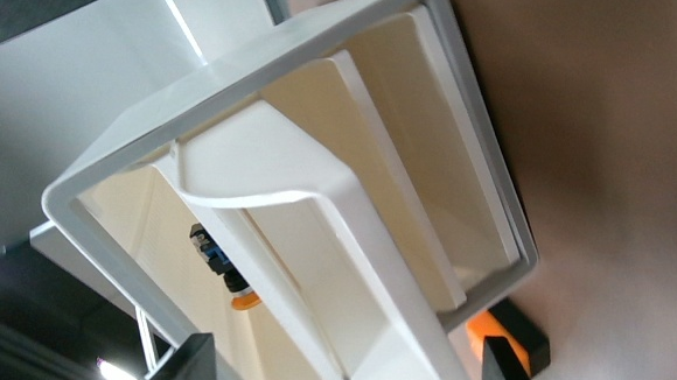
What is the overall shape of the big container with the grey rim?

Rectangular with rounded corners

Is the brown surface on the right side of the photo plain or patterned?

Plain

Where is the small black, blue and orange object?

Inside the grey-rimmed container

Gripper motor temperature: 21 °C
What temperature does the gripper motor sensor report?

The gripper motor temperature is 21 °C.

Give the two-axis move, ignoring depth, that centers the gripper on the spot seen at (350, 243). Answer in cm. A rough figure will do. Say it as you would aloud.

zero centimetres to the right, four centimetres up

